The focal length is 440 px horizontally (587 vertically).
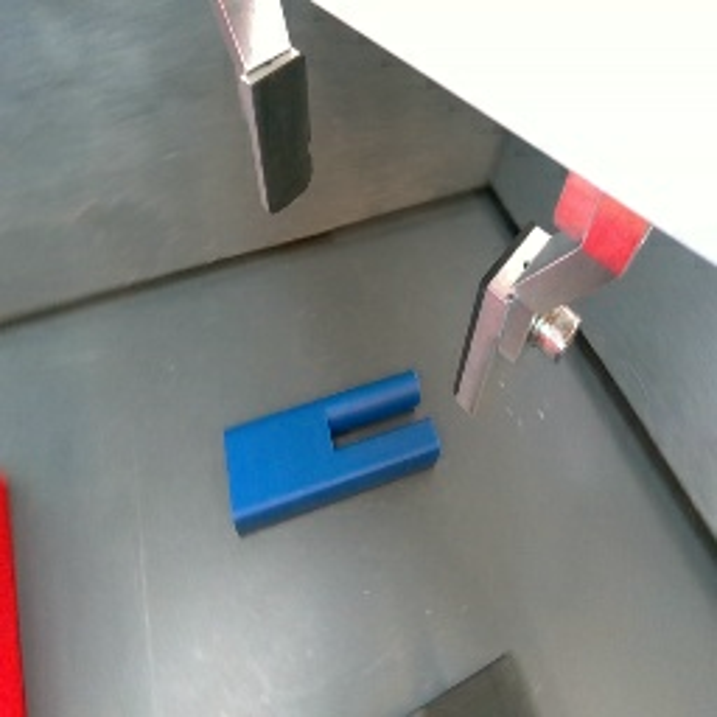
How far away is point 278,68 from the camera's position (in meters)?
0.127

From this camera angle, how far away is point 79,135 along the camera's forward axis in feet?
0.789

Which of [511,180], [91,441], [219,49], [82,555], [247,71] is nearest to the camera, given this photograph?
[247,71]

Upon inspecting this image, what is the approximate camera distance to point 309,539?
204 millimetres

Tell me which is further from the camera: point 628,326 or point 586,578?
point 628,326

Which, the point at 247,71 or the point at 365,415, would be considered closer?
the point at 247,71

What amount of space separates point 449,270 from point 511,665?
18.1 centimetres

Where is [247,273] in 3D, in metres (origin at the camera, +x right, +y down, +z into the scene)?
(-0.065, -0.041, 0.276)

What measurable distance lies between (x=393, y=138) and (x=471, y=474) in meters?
0.169

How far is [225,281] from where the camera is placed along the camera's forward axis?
0.894ft

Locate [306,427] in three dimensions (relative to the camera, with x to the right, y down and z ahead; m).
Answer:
(-0.021, 0.025, 0.213)

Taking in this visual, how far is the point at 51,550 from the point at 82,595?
24 millimetres

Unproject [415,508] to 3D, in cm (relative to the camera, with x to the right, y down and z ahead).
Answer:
(3.2, 5.5, 21.2)

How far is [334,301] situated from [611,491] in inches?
6.64

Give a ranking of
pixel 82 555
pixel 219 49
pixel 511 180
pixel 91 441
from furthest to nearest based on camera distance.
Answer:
pixel 511 180 → pixel 219 49 → pixel 91 441 → pixel 82 555

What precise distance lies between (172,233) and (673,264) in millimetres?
279

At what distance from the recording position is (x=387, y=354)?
25.2cm

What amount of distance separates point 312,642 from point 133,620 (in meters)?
0.077

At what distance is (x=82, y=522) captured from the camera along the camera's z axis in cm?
20.4

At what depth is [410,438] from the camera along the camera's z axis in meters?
0.211

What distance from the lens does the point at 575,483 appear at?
0.220 meters

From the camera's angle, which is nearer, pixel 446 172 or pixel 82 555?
pixel 82 555

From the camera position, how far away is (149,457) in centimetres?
21.9
